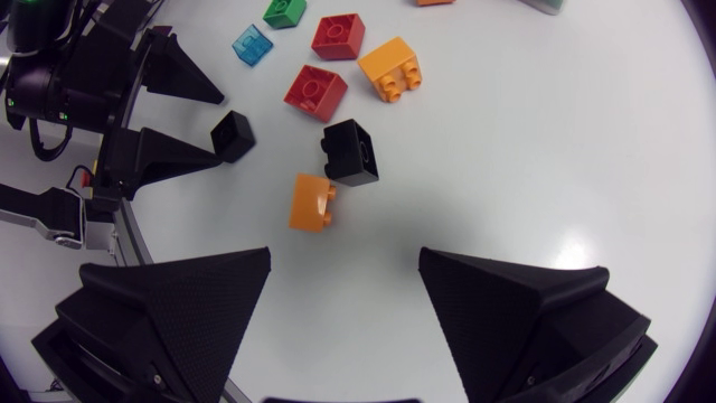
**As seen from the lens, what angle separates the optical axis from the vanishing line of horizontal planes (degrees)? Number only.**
69

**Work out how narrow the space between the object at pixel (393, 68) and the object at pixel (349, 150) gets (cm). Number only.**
2

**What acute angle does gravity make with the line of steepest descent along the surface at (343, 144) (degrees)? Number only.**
90

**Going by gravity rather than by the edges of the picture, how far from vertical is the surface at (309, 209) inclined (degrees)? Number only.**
59

